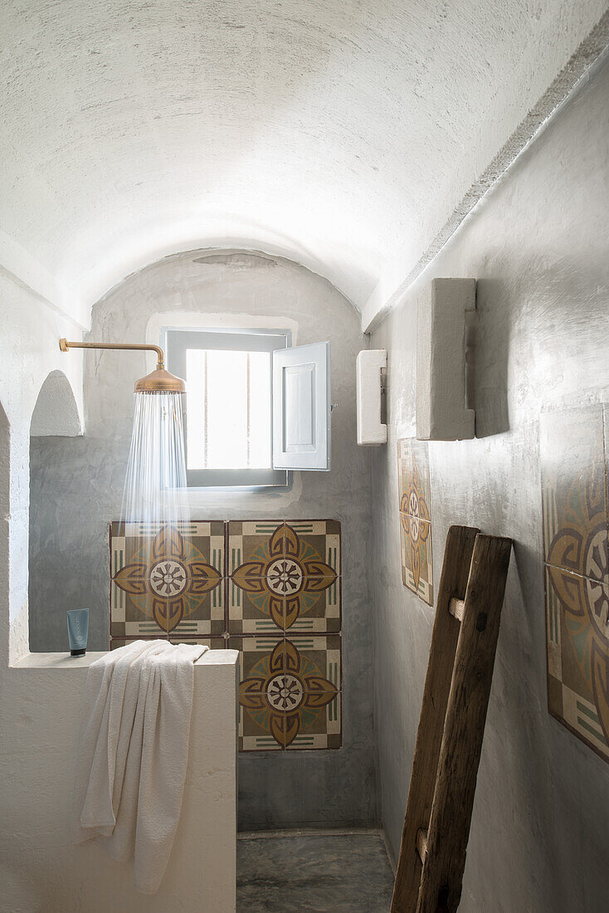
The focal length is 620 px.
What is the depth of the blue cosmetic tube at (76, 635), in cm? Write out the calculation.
Endpoints: (77, 609), (77, 657)
Physical span ≈ 17.4 cm
Span in pixels = 657 - 609 = 48 px
Distance = focal length × physical span / span in pixels = 620 × 17.4 / 48 = 224.8 cm
